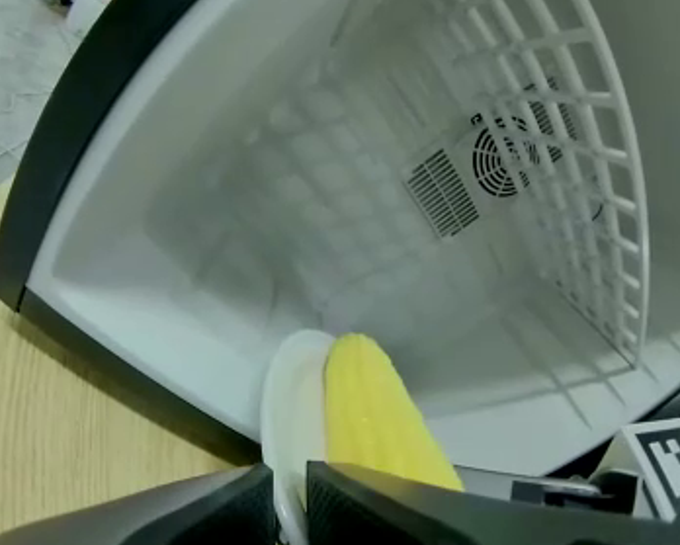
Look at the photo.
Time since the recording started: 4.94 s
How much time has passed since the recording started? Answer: 4.94 s
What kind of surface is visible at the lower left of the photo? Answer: It is a light, wood-look surface.
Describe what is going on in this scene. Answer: A gripper is holding the edge of a white dish with a yellow corn cob beside it. They are at the opening of a white compartment with a dark outer edge, which has vents at the back and a white rack inside. A light wood-look surface is visible at the lower left.
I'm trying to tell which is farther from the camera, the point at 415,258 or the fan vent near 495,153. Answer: The point at 415,258.
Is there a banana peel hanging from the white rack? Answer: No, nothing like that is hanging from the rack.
